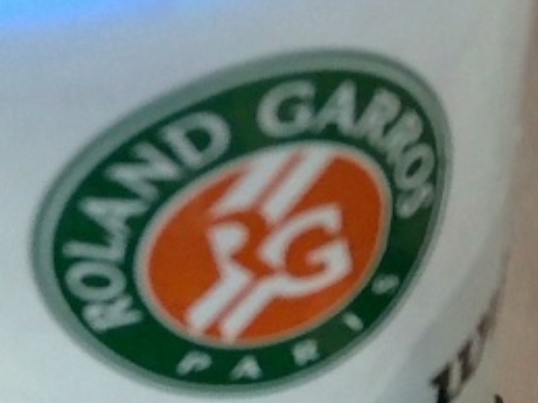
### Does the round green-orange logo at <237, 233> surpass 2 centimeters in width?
Yes.

